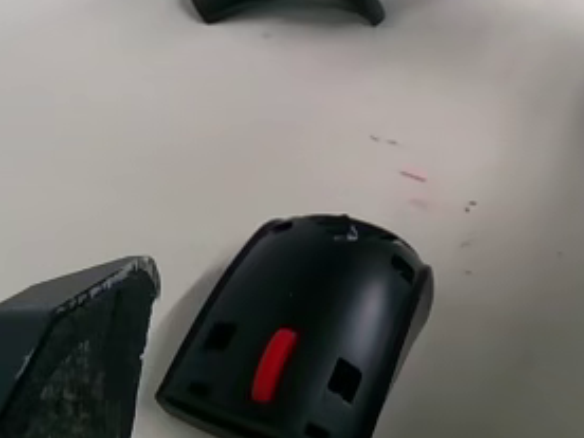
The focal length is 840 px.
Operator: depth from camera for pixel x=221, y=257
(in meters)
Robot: 0.288
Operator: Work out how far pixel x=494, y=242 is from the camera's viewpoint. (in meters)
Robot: 0.308
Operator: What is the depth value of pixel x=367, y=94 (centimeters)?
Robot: 39.6
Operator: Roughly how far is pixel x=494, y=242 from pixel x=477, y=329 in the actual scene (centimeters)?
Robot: 5.0
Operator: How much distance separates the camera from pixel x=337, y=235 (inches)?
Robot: 9.9
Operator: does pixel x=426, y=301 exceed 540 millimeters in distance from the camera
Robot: No.
